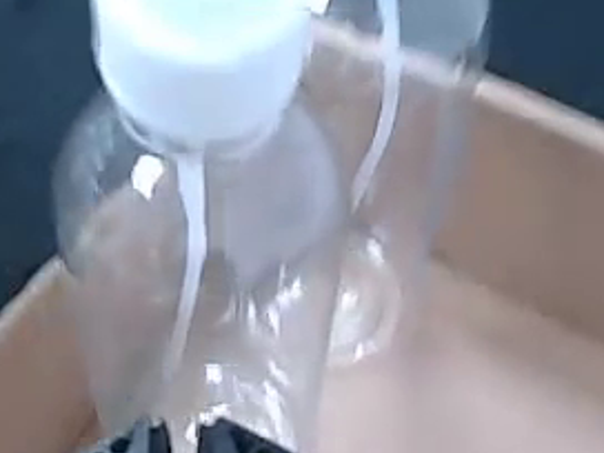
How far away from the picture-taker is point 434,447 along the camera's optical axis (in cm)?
20.8

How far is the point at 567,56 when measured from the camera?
0.278 m

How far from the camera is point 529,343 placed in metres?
0.227

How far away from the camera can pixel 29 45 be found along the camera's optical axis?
272 mm

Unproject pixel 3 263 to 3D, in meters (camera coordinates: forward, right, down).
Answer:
(0.228, -0.068, 0.008)

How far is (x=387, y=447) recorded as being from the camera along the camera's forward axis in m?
0.208

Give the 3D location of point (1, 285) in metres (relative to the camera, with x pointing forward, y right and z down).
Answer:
(0.225, -0.068, 0.013)

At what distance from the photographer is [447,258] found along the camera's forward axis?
240 mm

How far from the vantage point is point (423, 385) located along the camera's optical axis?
21.9 cm

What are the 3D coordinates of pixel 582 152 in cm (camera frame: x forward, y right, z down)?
(20.1, 5.5, -1.4)

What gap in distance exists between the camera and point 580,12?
0.950ft

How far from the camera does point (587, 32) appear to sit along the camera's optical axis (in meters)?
0.284
